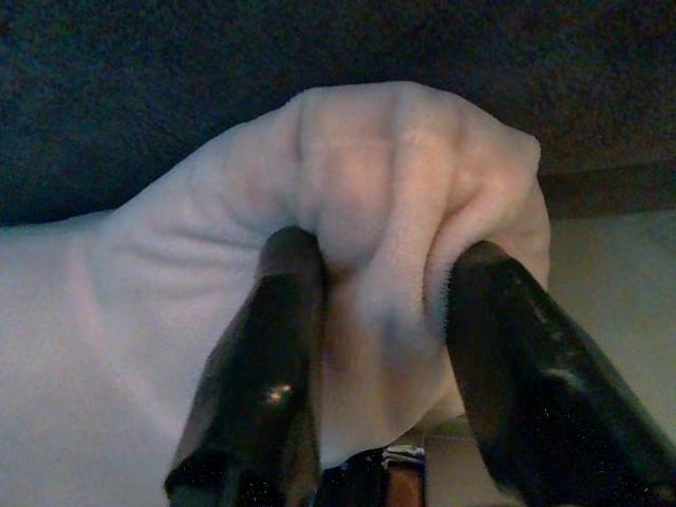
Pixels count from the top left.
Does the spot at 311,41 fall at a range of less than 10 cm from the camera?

Yes

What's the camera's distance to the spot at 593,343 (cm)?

Approximately 6.3 cm.

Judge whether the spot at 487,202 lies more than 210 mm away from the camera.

No

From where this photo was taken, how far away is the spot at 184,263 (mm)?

Maybe 109 mm.

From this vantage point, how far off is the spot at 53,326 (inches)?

The depth is 4.6 in.

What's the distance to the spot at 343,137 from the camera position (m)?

Estimated at 0.086 m.

